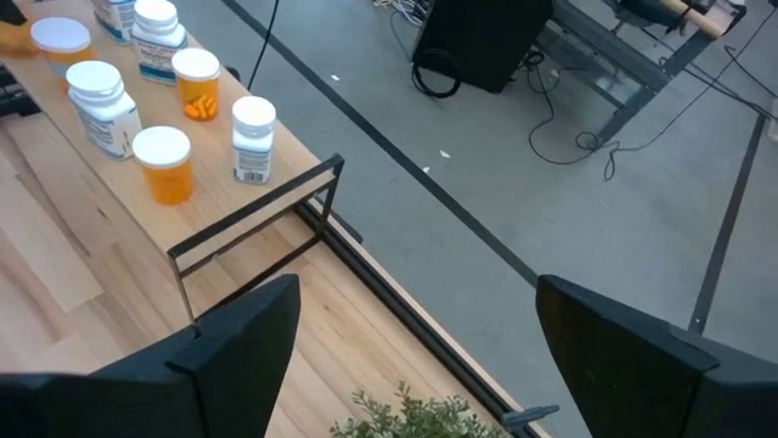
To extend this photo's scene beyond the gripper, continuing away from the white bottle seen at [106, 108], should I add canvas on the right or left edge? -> right
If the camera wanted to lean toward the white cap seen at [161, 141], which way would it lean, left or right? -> left
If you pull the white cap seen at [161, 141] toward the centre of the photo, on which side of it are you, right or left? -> right
